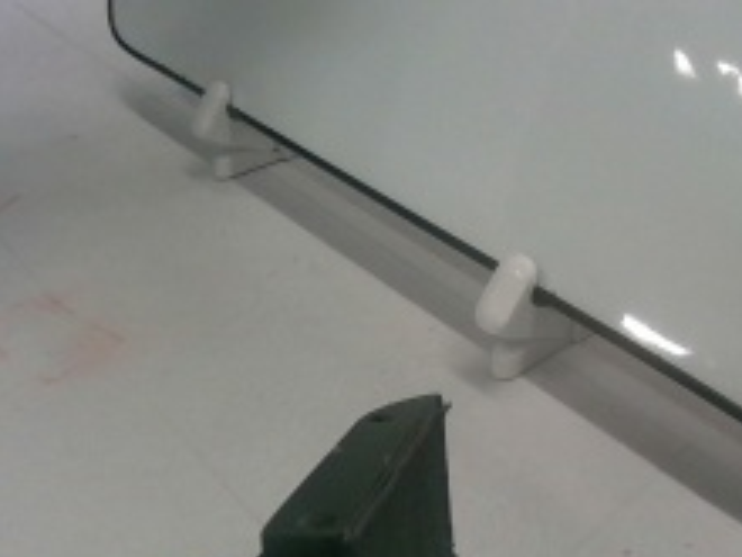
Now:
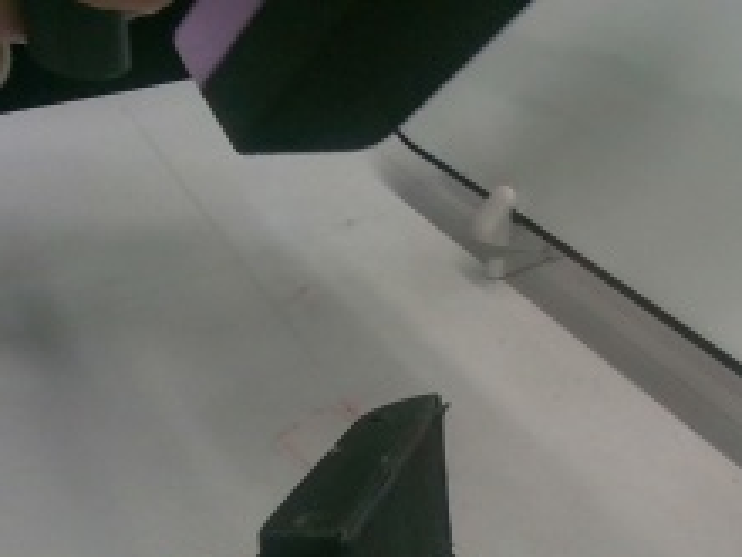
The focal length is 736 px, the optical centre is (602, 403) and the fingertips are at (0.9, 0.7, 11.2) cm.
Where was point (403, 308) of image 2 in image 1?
[123, 210]
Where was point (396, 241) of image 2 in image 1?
[120, 149]
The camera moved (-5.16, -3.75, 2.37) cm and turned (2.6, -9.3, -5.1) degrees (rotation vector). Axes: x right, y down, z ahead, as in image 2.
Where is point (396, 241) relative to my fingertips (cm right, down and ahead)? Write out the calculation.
Match in image 1: (120, 149)
Lens distortion: small
Corrected for the turn = (120, 149) rotated by (-2.6, 9.3, 5.1) degrees = (301, 172)
Disparity in x = 301 - 396 = -95 px
Pixels from centre = 301 - 602 = -301 px
Depth = (focal length * move right - pixels from centre * move ahead) / disparity = (736 * (-5.16) - (-301) * 2.37) / (-95) = (-3797.76 - (-713.37)) / (-95) = -3084.39 / (-95) = 32.5 cm
Right of the camera = (x - centre x) * depth / focal length = (396 - 602) * 32.5 / 736 = -9.1 cm
Down from the camera = (y - centre y) * depth / focal length = (241 - 403) * 32.5 / 736 = -7.2 cm
From the fingertips = (right, down, depth) - fingertips = (-9.1, -7.2, 32.5) - (0.9, 0.7, 11.2) = (-10.0, -7.9, 21.3) cm
Between the fingers? no
